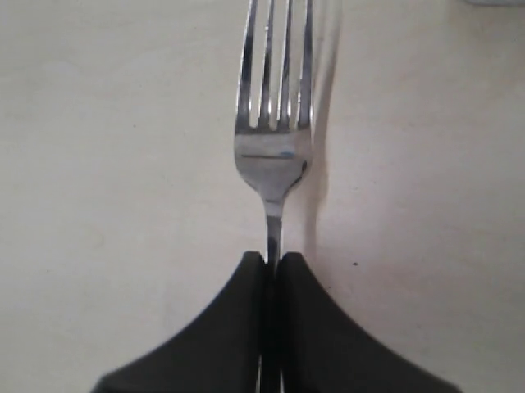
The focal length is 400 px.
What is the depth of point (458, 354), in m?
0.132
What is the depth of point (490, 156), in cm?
14.0
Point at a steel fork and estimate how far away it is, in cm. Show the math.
Position in the image: (272, 155)
Opposite edges: (235, 135), (311, 135)
Size in the image = 311 − 235 = 76 px
True size ≈ 2.6 cm
Depth = focal length × true size ÷ size in the image = 400 × 2.6 ÷ 76 = 13.7 cm
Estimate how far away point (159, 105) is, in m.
0.185
